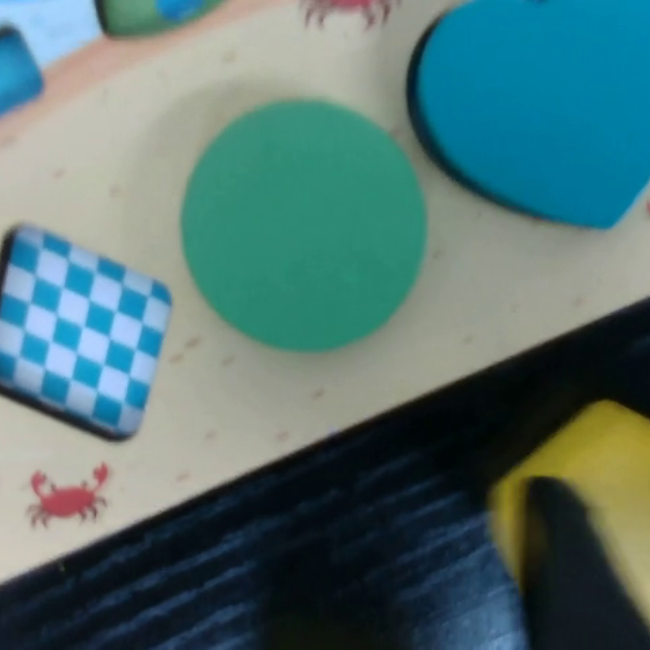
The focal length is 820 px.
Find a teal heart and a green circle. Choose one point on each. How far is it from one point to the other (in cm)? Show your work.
Teal heart: pixel (551, 102), depth ~ 10.9 cm
Green circle: pixel (305, 215), depth ~ 11.0 cm
Difference across the image ~ 3.6 cm
Depth difference = 11.0 - 10.9 = 0.1 cm
Straight-line distance = sqrt(difference across the image**2 + depth difference**2) = sqrt(3.6**2 + 0.1**2) = 3.6 cm
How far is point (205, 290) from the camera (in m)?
0.11
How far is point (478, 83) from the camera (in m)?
0.11
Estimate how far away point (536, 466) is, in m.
0.12
